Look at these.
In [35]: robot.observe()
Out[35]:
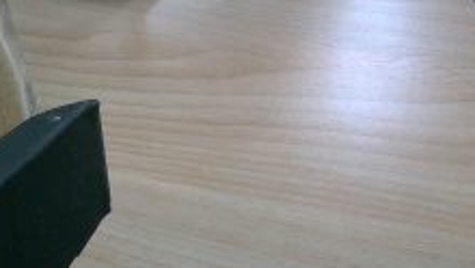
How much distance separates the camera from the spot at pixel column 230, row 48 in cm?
around 23.5 cm
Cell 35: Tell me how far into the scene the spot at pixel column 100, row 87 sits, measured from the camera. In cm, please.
around 20.9 cm
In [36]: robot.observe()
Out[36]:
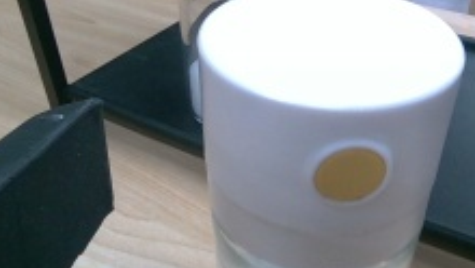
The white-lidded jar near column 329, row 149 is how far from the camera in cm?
around 8.6 cm
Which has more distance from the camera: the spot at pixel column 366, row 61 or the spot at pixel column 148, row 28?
the spot at pixel column 148, row 28
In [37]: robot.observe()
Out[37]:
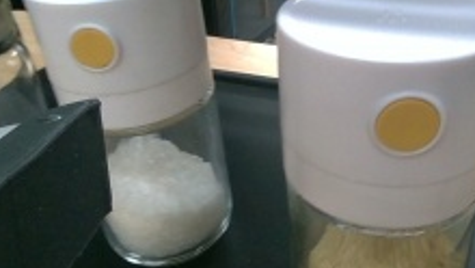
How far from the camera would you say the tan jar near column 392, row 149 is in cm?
around 10.4 cm
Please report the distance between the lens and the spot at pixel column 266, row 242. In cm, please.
around 22.7 cm
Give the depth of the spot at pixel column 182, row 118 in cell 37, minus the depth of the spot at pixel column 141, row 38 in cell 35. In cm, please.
-6.1 cm
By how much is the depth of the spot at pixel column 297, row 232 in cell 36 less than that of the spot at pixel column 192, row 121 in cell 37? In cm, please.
8.2 cm
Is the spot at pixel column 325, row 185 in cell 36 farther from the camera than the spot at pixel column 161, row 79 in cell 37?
no
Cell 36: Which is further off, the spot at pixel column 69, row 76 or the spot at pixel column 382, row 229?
the spot at pixel column 69, row 76
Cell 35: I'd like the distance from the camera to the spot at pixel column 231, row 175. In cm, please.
around 17.3 cm
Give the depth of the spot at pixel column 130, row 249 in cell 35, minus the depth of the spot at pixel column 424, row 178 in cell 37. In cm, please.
4.4 cm
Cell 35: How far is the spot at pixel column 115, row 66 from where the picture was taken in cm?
around 22.1 cm
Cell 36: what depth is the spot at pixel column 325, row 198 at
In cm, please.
around 9.3 cm
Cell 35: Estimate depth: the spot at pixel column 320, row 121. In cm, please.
around 19.5 cm
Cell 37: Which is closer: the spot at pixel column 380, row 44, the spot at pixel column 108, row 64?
the spot at pixel column 380, row 44
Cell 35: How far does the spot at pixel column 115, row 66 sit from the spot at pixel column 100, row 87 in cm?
around 1.7 cm
